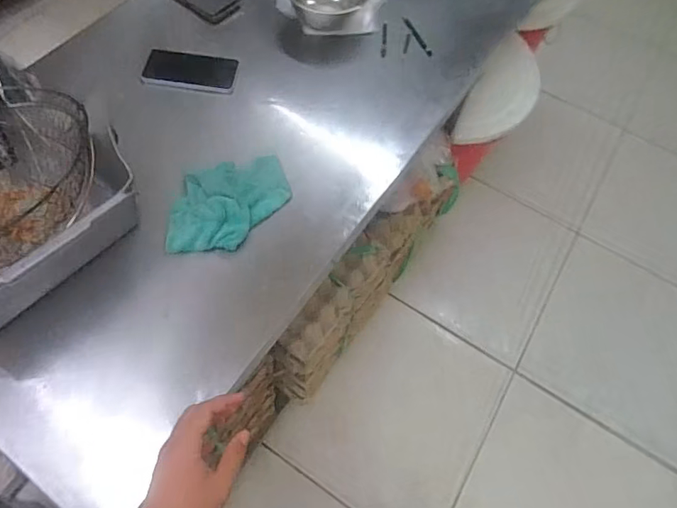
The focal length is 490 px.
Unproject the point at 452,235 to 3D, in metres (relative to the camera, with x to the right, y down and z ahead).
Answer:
(0.392, -0.065, 1.725)

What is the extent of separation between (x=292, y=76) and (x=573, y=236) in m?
1.28

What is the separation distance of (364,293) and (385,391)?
552 millimetres

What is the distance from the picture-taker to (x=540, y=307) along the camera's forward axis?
5.633 feet

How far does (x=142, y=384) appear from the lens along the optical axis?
640mm

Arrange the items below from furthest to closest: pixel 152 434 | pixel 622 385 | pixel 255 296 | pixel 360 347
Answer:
pixel 622 385, pixel 360 347, pixel 255 296, pixel 152 434

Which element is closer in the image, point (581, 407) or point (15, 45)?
point (581, 407)

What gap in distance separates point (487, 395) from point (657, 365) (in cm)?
62.0

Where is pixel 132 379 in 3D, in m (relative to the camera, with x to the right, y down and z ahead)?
(-0.274, 0.166, 0.641)

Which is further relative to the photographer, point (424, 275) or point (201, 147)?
point (424, 275)

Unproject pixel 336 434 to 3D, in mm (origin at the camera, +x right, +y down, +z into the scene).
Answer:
(-11, 512, 1416)

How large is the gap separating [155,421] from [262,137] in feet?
1.55

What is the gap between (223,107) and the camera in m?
0.84

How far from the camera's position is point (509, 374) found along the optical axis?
5.084ft

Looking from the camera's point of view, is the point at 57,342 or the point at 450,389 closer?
the point at 57,342

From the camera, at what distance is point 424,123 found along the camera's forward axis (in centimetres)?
88.4

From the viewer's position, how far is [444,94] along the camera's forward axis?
0.90 metres

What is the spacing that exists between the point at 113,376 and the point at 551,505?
1.29 m

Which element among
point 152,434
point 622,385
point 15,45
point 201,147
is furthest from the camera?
point 15,45

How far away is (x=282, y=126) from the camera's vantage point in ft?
2.78

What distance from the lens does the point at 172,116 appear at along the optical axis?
32.20 inches

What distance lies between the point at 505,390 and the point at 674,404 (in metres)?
0.58

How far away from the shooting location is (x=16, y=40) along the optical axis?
6.818 ft
